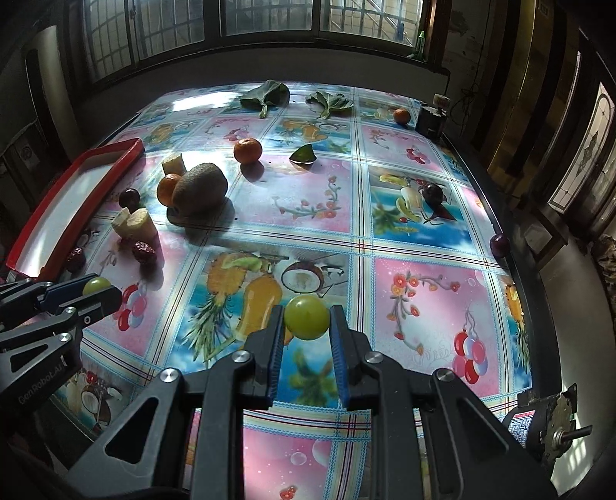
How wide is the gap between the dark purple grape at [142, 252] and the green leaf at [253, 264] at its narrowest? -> 0.063 m
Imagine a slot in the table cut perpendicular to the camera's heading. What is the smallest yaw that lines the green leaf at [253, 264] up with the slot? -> 2 degrees
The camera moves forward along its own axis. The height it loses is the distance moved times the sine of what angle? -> 52 degrees
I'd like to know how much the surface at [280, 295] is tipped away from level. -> 0 degrees
